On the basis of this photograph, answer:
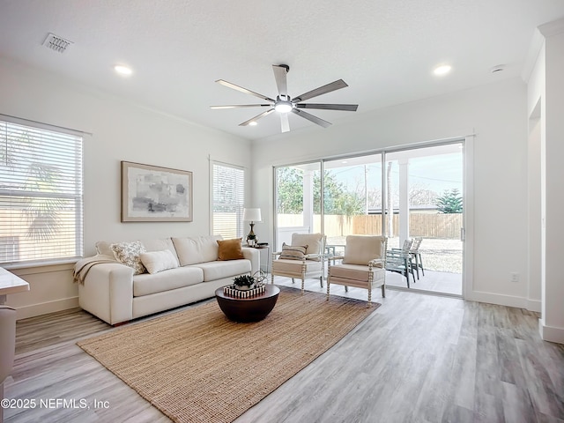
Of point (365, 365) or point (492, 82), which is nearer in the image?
point (365, 365)

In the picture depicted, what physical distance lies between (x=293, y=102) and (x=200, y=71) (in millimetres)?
1221

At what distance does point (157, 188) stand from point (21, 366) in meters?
2.83

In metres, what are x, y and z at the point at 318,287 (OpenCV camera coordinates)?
(0.62, 1.29, 4.71)

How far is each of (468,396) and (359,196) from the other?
11.8ft

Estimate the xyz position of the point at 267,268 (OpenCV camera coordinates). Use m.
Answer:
(-0.32, 1.24, 6.06)

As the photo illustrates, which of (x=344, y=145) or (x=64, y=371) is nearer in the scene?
(x=64, y=371)

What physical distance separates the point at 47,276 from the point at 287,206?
4.07 meters

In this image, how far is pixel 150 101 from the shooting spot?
4.23 meters

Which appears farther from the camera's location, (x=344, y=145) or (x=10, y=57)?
(x=344, y=145)

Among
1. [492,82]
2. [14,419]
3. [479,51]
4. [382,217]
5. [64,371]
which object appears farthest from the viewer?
[382,217]

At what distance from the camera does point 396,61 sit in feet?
10.3

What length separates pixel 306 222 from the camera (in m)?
5.79

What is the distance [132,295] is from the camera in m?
3.10

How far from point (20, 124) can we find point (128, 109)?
1.30m

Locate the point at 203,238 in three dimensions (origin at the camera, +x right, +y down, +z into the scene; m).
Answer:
(-1.36, 0.46, 4.80)

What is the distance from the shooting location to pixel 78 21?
2479mm

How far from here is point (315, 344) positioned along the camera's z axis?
257 centimetres

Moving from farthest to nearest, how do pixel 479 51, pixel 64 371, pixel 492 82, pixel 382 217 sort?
pixel 382 217 → pixel 492 82 → pixel 479 51 → pixel 64 371

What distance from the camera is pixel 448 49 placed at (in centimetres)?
293

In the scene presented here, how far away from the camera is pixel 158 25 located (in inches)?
100.0

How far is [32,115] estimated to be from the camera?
331 cm

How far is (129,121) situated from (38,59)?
123 cm
